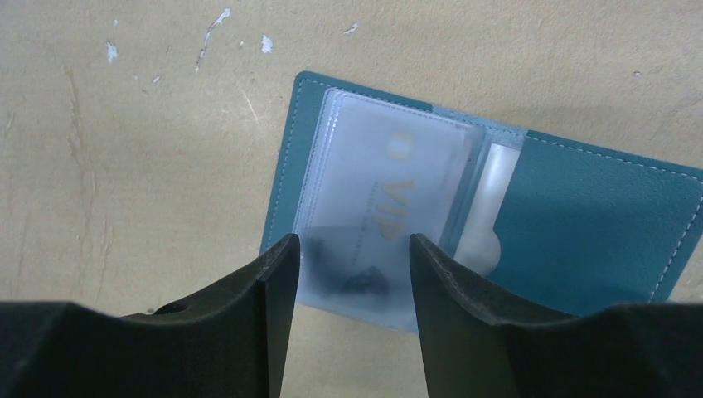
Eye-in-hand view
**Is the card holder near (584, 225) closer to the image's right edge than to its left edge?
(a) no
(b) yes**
b

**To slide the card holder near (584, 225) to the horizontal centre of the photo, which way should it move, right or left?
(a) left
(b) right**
a

